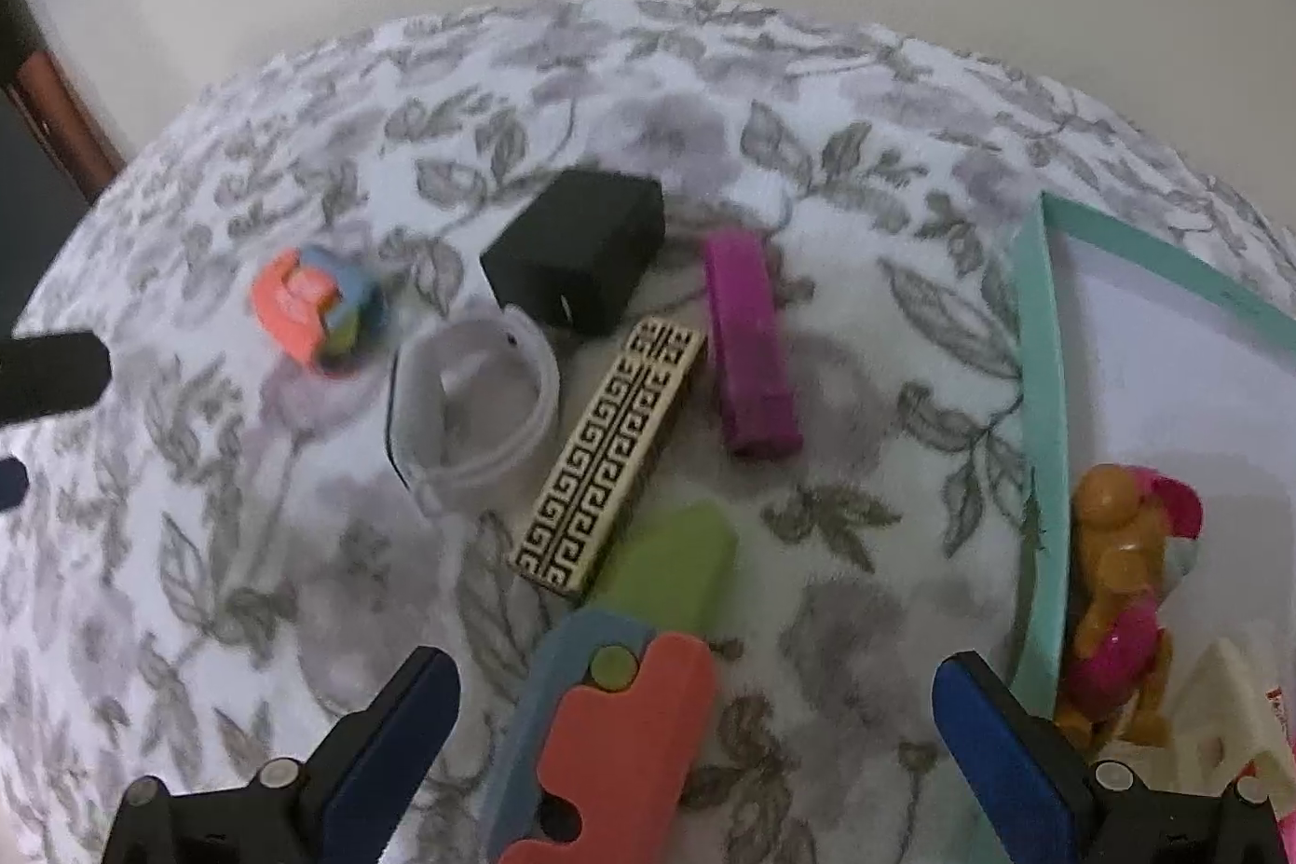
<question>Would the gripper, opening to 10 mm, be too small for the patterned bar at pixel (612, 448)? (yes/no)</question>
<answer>yes</answer>
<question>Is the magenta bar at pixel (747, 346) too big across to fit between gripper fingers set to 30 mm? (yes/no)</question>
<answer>no</answer>
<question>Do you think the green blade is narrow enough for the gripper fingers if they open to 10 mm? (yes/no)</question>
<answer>no</answer>
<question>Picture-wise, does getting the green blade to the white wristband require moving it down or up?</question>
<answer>up</answer>
